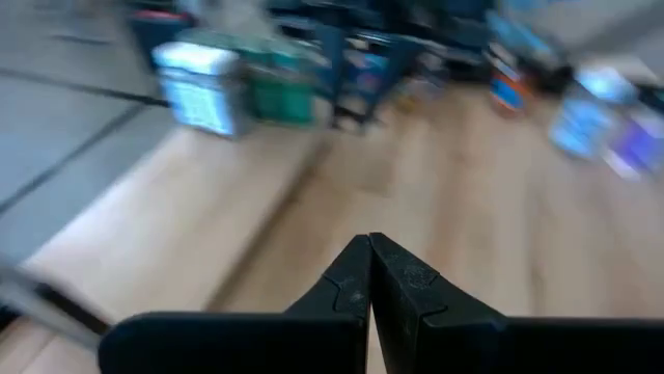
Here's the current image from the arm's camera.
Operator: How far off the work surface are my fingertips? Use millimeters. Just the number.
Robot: 228
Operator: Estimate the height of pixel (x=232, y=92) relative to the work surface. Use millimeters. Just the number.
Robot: 113
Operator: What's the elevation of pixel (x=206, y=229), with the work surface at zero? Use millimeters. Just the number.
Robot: 45
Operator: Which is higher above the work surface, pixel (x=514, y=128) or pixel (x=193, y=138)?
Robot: pixel (x=193, y=138)
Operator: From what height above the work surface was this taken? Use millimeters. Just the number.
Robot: 320
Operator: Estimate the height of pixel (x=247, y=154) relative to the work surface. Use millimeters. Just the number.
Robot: 45
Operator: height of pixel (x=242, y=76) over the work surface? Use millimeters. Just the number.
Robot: 122
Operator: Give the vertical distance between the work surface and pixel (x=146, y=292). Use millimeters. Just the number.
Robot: 45
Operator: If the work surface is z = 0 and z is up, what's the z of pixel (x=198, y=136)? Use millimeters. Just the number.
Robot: 47
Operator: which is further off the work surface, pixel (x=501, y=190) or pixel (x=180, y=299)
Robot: pixel (x=180, y=299)
